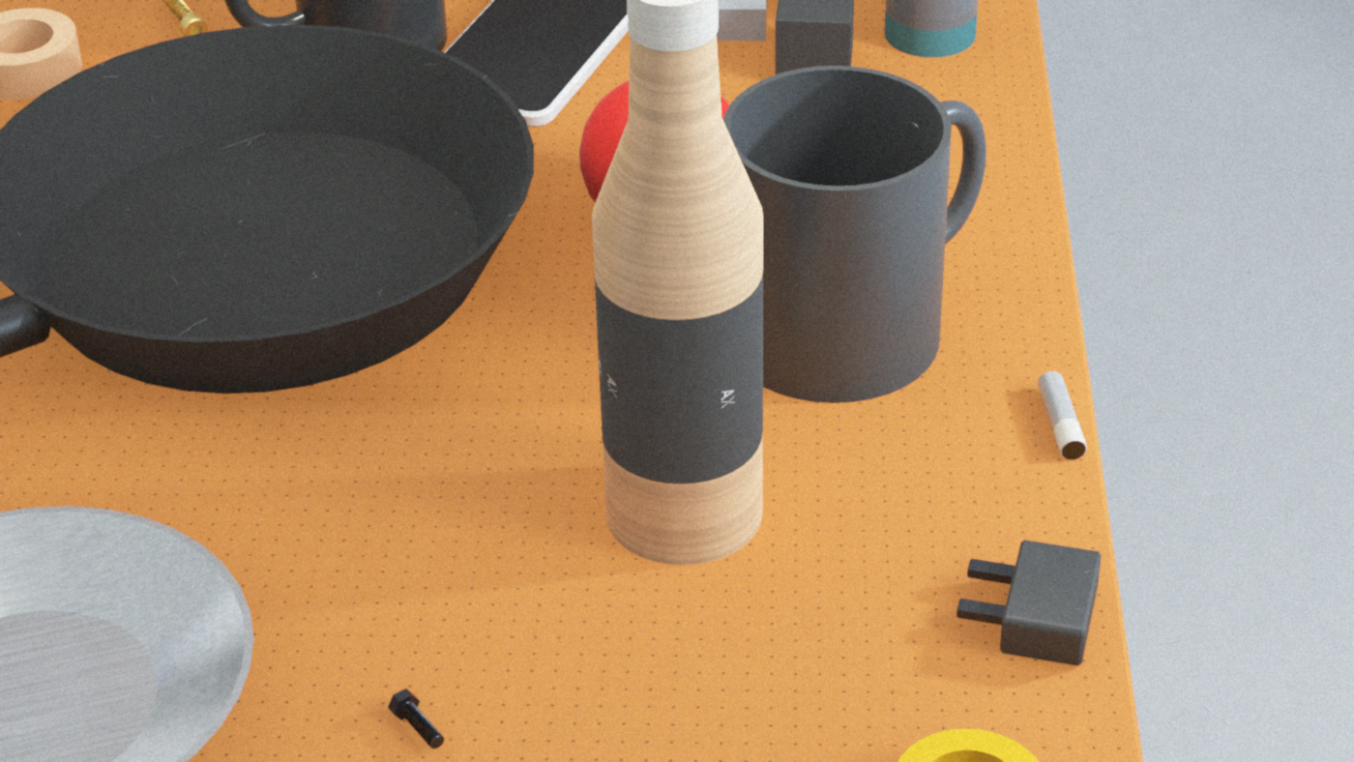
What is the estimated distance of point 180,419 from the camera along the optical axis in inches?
41.65

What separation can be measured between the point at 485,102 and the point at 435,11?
11.1cm

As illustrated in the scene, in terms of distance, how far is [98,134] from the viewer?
1183mm

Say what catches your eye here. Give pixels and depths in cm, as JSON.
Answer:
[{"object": "bottle", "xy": [679, 304], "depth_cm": 90.9}, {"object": "plug", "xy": [1040, 600], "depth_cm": 93.9}]

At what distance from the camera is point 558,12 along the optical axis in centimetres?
128.8

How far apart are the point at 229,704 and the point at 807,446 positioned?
0.855ft

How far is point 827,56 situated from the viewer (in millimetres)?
1236

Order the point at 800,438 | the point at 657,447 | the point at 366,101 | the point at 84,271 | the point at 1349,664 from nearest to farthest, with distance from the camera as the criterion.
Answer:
the point at 657,447 → the point at 800,438 → the point at 84,271 → the point at 366,101 → the point at 1349,664

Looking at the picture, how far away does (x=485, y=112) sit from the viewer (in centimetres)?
116.7

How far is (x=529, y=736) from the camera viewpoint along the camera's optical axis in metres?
0.92

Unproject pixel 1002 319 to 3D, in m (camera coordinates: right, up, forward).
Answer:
(0.136, 0.026, 1.100)

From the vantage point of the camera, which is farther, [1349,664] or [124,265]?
[1349,664]

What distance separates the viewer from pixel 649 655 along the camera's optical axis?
947 mm

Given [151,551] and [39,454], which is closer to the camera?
[151,551]

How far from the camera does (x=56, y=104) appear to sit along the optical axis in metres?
1.17

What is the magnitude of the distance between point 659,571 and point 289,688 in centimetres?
14.4

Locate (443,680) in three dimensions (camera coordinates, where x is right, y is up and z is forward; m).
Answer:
(-0.083, -0.107, 0.939)

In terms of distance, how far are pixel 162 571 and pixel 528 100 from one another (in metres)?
0.35
